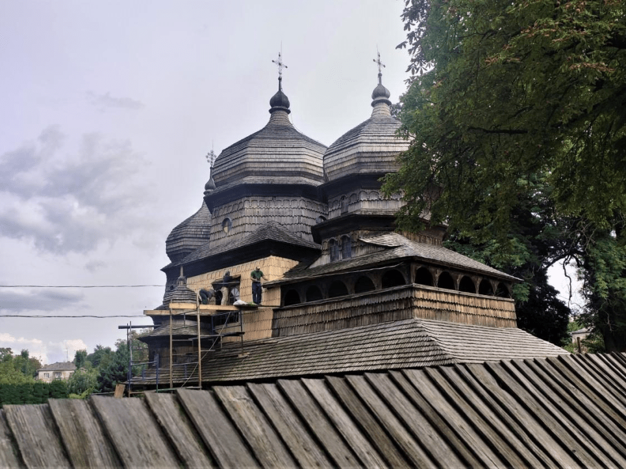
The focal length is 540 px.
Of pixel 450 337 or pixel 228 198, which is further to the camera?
pixel 228 198

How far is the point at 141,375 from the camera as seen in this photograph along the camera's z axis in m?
27.3

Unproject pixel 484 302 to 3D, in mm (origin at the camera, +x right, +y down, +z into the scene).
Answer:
(6700, 2670, 20991)

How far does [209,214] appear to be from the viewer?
124ft

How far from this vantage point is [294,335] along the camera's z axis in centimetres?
2181

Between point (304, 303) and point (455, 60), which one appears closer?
point (455, 60)

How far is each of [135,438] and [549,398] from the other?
2.81 m

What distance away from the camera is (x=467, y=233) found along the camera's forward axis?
45.7 ft

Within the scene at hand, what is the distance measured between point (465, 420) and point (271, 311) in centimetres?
2042

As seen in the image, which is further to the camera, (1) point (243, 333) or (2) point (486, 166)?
(1) point (243, 333)

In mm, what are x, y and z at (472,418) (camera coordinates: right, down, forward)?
(909, 1051, 3057)

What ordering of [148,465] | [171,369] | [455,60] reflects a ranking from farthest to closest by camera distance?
[171,369]
[455,60]
[148,465]

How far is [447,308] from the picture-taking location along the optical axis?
63.2ft

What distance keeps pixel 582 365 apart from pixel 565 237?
25320 millimetres

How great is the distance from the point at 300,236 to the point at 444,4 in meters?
16.8

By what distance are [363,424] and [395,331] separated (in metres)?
15.2

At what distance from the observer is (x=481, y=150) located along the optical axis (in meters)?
11.5

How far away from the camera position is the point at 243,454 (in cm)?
224

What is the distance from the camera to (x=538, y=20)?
27.9 ft

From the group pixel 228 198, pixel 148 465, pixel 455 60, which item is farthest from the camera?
pixel 228 198

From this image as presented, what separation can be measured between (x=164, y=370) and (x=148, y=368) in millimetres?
3843

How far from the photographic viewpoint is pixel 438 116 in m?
11.5

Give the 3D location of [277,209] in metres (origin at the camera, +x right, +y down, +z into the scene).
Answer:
(-1.88, -1.35, 28.65)
